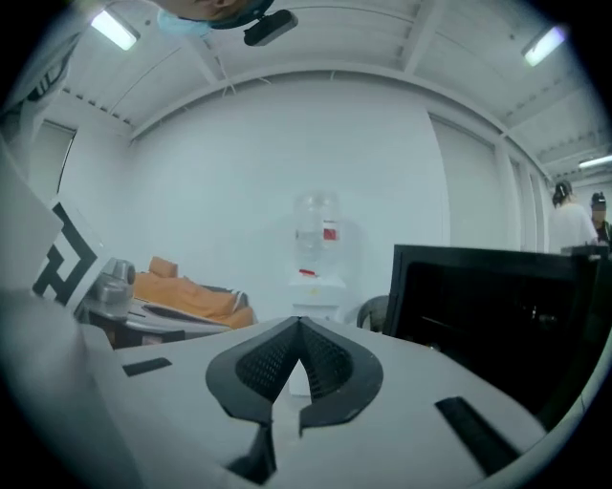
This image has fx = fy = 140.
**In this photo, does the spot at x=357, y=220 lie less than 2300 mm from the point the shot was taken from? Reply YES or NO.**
YES

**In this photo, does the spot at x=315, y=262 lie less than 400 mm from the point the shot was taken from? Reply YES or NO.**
NO

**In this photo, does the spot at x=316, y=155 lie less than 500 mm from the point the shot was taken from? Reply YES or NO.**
NO

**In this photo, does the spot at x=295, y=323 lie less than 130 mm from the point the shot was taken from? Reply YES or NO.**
YES

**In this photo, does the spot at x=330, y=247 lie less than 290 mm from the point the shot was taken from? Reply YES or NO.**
NO

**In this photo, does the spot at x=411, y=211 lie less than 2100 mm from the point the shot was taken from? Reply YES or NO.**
YES

